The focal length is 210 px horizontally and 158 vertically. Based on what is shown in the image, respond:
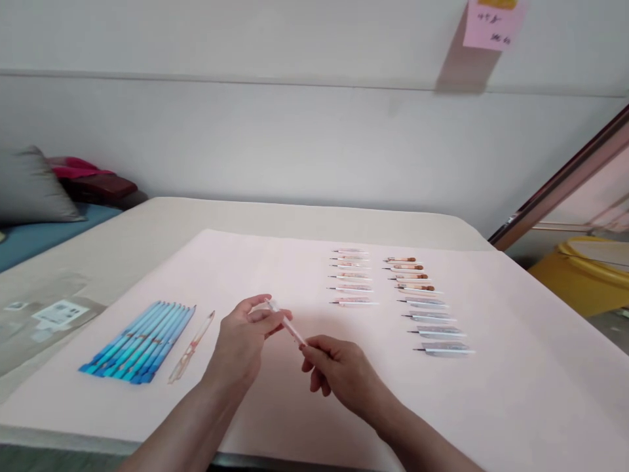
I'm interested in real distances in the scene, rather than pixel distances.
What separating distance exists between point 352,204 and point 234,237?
19.07 inches

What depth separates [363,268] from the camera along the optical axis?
54.5 cm

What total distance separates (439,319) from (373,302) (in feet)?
0.426

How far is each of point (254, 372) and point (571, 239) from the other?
1.329 metres

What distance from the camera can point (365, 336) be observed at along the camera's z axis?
38.9 cm

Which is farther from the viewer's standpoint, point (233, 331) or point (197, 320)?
point (197, 320)

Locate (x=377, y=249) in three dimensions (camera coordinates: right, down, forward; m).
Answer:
(0.185, 0.054, 0.618)

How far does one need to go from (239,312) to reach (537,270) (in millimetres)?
1305

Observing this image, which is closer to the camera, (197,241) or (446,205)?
(197,241)

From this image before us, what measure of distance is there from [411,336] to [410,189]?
2.214 feet

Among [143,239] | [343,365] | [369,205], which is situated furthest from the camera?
[369,205]

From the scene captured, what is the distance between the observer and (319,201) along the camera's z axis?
2.762 feet

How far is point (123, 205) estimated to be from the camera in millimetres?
787

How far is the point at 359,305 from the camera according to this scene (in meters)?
0.443

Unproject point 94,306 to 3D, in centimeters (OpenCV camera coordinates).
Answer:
(-44.6, 19.2, 40.2)

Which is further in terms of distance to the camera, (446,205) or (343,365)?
(446,205)

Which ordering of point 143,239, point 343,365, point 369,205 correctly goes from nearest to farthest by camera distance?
point 343,365 → point 143,239 → point 369,205

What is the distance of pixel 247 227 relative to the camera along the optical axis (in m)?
0.653

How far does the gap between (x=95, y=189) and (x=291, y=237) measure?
73.2 cm

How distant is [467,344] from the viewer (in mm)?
388

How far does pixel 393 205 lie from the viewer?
856mm

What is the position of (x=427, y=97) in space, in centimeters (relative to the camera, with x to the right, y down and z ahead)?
(32.6, -53.4, 61.5)

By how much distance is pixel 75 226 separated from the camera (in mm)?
639
